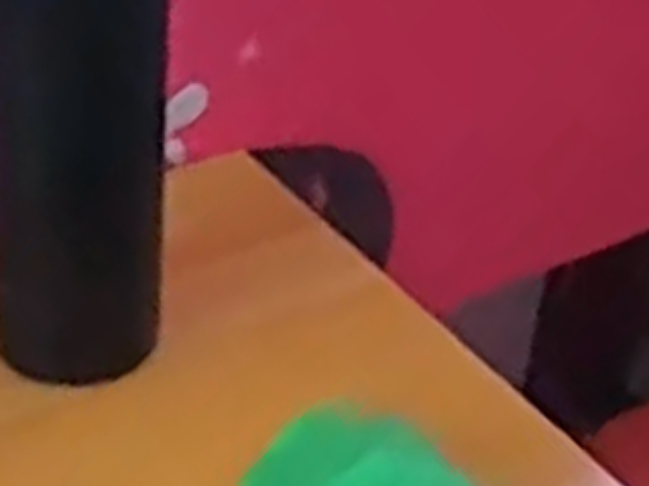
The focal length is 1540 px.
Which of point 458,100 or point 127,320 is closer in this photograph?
point 127,320

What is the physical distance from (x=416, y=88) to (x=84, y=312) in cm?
93.1

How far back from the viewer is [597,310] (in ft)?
4.468

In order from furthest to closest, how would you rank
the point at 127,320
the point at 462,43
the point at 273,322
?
the point at 462,43 → the point at 273,322 → the point at 127,320

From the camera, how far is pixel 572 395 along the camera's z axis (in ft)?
4.691

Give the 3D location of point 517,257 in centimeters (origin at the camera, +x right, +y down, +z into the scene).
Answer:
(19.0, 1.4, 151.1)

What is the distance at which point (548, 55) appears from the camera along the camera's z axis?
56.03 inches

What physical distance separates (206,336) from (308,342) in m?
0.055

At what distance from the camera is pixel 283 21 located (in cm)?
157.3

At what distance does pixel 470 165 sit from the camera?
152.9 cm

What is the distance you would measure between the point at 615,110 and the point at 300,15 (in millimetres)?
357

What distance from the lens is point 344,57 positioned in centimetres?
153.9

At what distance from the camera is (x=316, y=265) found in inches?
29.65

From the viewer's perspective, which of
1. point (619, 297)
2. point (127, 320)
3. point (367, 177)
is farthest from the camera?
point (619, 297)

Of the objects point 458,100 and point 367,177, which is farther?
point 458,100

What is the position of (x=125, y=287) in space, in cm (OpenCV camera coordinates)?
(-8.2, 1.8, 64.1)

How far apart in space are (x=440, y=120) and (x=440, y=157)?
0.049m

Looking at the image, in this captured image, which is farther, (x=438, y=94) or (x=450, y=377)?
(x=438, y=94)

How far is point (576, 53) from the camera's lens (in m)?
1.408

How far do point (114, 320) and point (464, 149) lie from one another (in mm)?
923

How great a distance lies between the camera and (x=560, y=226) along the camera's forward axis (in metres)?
1.466

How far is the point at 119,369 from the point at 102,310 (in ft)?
0.102

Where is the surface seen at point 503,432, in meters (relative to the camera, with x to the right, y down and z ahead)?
(0.078, 0.082, 0.670)
